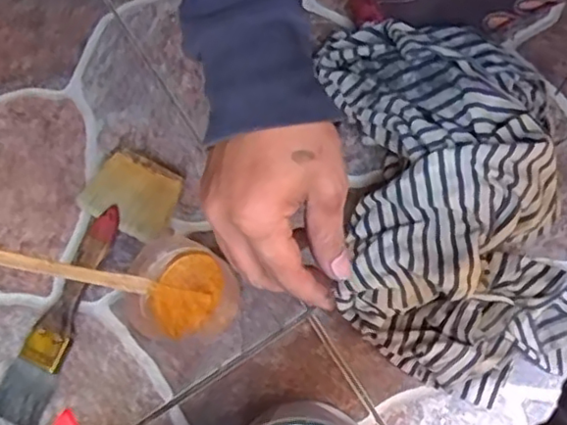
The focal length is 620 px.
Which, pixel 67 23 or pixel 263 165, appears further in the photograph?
pixel 67 23

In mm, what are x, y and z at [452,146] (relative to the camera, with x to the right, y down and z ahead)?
(121, -47, 433)

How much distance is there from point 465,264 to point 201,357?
213 millimetres

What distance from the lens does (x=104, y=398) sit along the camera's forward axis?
1.610 feet

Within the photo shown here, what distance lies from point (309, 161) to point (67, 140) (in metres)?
0.297

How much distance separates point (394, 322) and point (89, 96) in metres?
0.317

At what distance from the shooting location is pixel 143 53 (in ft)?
1.810

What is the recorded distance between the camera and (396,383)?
18.68 inches

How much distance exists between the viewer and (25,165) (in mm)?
536

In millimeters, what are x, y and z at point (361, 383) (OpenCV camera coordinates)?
(60, 131, 474)

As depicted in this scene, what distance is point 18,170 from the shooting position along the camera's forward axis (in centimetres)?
53.5

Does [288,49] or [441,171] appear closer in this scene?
[288,49]

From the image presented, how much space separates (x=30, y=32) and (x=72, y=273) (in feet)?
0.943

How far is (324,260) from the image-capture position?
0.349m

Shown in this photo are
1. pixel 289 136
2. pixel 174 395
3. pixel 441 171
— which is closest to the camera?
pixel 289 136

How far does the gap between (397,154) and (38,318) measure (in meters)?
0.309

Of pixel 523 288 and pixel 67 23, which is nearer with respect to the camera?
pixel 523 288

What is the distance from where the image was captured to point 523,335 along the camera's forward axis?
0.459 meters

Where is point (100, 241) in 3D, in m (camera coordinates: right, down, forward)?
(-0.139, 0.022, 0.496)

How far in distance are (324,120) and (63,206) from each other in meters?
0.291

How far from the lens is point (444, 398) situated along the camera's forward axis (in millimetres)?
467

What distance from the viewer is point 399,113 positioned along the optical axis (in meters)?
0.465

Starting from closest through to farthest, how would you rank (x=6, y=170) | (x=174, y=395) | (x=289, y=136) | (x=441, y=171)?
1. (x=289, y=136)
2. (x=441, y=171)
3. (x=174, y=395)
4. (x=6, y=170)
